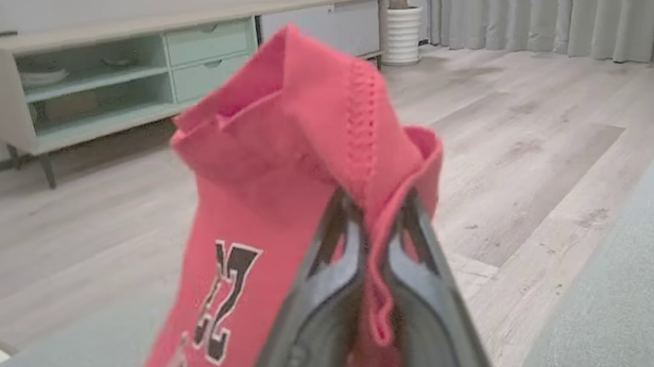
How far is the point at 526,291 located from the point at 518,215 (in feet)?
1.179

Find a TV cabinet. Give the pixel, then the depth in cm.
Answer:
(167, 59), 209.5 cm

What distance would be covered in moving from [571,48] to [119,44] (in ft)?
9.011

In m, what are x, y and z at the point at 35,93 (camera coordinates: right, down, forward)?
(-0.984, -0.305, 1.829)

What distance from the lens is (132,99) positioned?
7.290 feet

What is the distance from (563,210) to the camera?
1469 mm

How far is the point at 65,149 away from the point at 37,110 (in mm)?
361

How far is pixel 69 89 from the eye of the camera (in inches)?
74.15

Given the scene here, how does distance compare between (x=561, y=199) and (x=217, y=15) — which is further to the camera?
(x=217, y=15)

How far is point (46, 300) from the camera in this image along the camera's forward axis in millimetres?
1300

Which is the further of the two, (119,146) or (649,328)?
(119,146)

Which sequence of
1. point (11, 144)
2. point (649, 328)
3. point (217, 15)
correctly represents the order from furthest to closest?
1. point (217, 15)
2. point (11, 144)
3. point (649, 328)

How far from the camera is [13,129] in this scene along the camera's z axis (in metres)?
1.881

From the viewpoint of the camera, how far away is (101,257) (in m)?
1.463

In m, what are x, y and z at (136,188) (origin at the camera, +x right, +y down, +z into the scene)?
(-0.654, 0.015, 1.865)

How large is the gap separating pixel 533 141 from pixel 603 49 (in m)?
1.694

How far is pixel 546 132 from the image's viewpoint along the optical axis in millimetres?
2078

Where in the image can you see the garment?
[303,155]

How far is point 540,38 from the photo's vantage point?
3.444m
